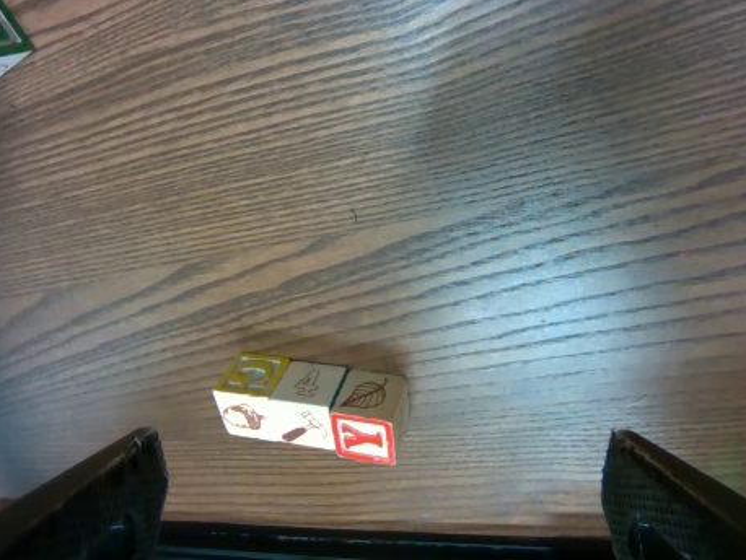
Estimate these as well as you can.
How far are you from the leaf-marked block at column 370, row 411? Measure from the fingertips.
around 150mm

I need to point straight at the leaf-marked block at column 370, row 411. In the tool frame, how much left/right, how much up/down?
6mm to the left / 90mm down

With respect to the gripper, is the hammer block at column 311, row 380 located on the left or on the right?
left

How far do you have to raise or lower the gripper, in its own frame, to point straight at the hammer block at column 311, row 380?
88mm down

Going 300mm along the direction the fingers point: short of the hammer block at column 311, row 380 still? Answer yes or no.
no

